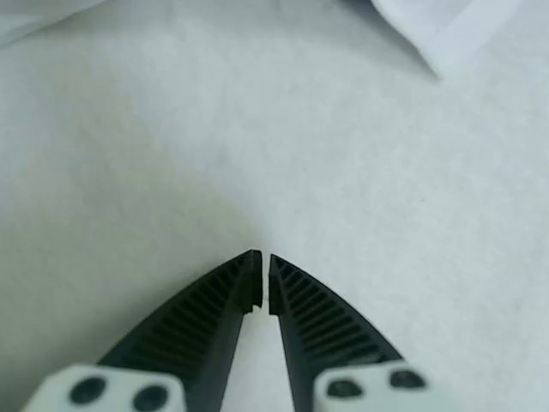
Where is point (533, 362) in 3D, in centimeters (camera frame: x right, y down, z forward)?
(9.5, 6.0, 14.7)

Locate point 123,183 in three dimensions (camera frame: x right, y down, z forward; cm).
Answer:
(-5.6, -0.8, 13.6)

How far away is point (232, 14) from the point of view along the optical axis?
0.145 metres

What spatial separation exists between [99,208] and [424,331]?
4.93 inches

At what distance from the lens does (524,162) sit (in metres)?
0.153

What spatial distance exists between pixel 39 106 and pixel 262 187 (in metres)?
0.082

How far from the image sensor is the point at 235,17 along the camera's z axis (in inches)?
5.69

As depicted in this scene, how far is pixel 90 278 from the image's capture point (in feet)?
0.436

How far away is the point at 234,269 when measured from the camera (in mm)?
120

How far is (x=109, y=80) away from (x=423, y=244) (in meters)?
0.129

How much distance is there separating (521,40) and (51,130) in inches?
7.21

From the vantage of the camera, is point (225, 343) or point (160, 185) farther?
point (160, 185)

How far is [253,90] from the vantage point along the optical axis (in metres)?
0.143

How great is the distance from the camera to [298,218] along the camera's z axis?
0.466 feet

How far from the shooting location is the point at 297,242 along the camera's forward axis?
0.464 ft

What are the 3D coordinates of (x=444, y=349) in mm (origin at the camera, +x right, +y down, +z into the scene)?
(60, 53, 144)

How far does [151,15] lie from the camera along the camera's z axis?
14.1 centimetres

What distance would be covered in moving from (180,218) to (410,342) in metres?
0.095

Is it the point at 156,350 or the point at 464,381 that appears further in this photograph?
the point at 464,381

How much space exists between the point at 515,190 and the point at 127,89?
0.496ft
